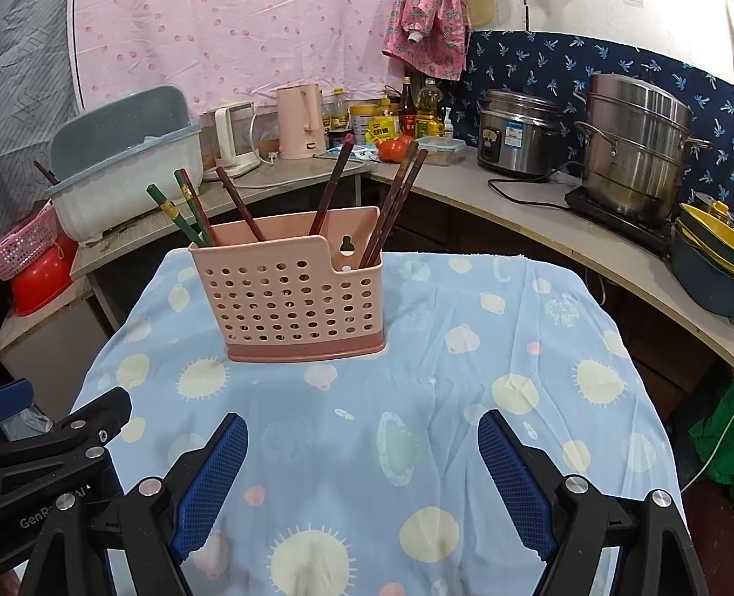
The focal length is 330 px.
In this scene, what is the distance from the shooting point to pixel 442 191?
760 mm

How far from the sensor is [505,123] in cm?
80.5

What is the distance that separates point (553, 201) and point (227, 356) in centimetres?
80.7

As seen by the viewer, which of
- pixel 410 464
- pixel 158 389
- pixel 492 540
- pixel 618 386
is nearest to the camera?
pixel 492 540

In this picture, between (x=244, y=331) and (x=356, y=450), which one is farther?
(x=244, y=331)

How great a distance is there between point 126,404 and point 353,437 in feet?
0.675

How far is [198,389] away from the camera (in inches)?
13.09

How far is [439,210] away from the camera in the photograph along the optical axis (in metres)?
0.908

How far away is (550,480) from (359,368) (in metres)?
0.291

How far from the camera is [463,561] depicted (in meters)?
0.184

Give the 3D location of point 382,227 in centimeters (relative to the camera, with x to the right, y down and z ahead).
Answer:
(1.6, -7.1, 33.0)

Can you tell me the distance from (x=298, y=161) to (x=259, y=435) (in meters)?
0.884

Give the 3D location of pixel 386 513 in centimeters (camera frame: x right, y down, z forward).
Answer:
(1.6, 16.9, 22.5)

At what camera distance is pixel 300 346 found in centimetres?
36.0

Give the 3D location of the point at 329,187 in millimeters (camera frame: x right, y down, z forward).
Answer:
(-31, -94, 272)

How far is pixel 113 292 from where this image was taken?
2.039 ft

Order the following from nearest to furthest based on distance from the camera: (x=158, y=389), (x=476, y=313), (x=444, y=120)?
1. (x=158, y=389)
2. (x=476, y=313)
3. (x=444, y=120)

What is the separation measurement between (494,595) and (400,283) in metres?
0.387

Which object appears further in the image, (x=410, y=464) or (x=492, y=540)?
(x=410, y=464)

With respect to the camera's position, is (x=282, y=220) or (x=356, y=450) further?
(x=282, y=220)

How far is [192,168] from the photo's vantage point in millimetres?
689

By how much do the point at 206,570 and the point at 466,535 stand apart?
0.687ft

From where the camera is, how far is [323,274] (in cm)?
31.1
